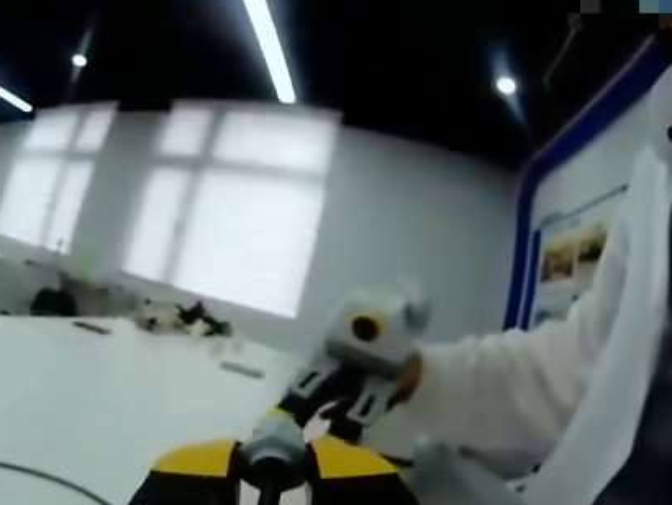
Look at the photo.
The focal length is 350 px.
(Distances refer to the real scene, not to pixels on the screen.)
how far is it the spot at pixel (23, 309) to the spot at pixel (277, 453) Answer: Best guess: 108.4 inches.
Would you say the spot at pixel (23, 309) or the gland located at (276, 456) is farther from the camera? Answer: It's the spot at pixel (23, 309).
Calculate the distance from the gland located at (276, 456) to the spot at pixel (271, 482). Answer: It comes to 0.4 inches.
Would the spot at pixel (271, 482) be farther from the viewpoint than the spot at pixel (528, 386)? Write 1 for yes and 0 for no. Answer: 0
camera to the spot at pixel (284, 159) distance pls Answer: Around 106.7 inches.
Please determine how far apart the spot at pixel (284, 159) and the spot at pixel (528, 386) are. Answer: Looks like 103.4 inches.
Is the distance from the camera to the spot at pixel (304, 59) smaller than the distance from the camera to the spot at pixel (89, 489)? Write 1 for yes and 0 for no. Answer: 0
